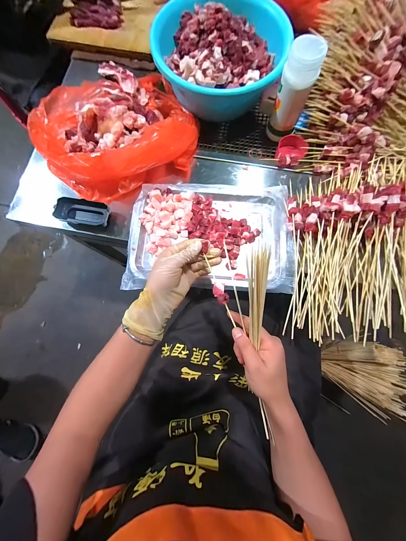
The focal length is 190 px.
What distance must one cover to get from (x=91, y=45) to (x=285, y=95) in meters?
0.523

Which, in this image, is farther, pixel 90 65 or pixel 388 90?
pixel 90 65

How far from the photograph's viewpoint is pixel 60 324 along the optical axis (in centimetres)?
91.0

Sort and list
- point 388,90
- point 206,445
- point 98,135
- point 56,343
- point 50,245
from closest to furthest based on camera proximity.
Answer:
point 206,445 → point 388,90 → point 98,135 → point 56,343 → point 50,245

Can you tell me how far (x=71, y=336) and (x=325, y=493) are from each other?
1015 millimetres

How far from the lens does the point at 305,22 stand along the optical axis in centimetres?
42.9

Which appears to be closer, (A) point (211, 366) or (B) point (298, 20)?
(A) point (211, 366)

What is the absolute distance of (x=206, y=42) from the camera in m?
0.407

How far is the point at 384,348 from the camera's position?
21.21 inches

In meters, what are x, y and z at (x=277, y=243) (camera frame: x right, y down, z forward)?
(0.149, -0.055, 0.387)

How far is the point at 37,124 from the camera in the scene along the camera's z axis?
0.371 meters

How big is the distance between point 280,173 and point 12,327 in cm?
127.2

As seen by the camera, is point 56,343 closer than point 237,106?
No

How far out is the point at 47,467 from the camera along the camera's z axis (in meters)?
0.206

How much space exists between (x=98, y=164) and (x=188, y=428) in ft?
1.581

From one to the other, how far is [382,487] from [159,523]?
1.514 metres

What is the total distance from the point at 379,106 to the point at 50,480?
715mm

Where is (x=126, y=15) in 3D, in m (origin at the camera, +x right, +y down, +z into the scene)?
(-0.202, -0.669, 0.507)

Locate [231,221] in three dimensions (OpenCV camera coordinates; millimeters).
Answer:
(58, -100, 398)

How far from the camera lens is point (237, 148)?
470 millimetres

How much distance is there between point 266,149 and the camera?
0.469 meters

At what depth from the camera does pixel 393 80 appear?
13.29 inches

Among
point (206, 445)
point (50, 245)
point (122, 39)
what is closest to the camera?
point (206, 445)
